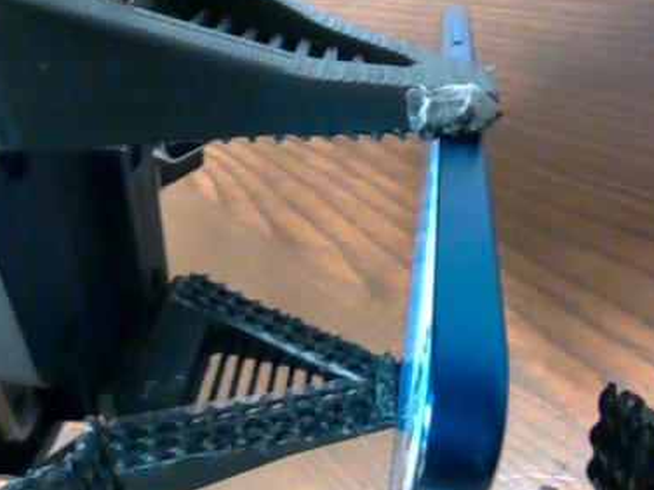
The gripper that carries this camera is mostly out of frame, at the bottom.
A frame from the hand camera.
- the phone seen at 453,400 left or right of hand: Right
